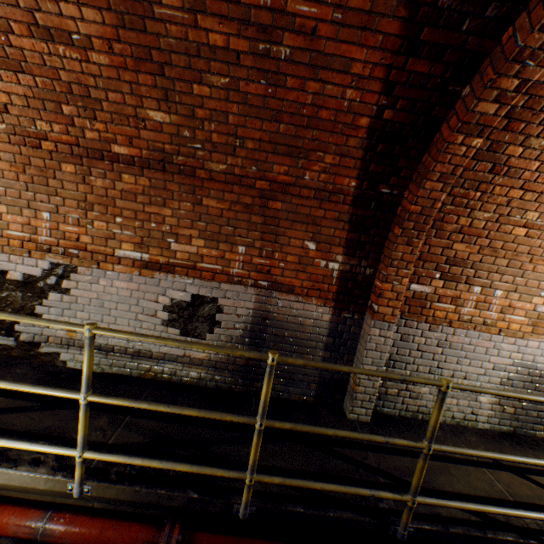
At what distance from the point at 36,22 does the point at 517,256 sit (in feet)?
16.5

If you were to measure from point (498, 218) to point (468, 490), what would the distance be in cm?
271

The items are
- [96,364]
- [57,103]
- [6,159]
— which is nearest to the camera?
[57,103]

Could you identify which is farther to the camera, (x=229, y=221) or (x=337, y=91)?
(x=229, y=221)

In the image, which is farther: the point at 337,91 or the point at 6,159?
the point at 6,159

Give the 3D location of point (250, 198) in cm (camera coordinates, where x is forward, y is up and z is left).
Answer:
(293, 79, 23)

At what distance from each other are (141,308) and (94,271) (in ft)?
2.21

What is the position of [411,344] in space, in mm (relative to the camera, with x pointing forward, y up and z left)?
(3373, -901, -1734)

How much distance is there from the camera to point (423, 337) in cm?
336

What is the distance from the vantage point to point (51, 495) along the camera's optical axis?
2287 millimetres

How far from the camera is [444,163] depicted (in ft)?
7.83

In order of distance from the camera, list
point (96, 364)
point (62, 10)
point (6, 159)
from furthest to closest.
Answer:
point (96, 364)
point (6, 159)
point (62, 10)

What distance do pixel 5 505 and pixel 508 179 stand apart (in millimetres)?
5270

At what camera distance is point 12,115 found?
2.63m

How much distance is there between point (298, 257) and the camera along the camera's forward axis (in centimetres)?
314

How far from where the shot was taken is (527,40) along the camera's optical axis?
164 cm

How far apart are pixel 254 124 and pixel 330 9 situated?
97 centimetres

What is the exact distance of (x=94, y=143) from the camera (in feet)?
8.94

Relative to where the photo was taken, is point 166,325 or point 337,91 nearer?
point 337,91

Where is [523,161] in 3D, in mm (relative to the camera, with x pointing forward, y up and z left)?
(2521, 1020, -2328)

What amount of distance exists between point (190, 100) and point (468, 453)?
362 cm

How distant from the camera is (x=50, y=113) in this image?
259 cm

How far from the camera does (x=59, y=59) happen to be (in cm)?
228
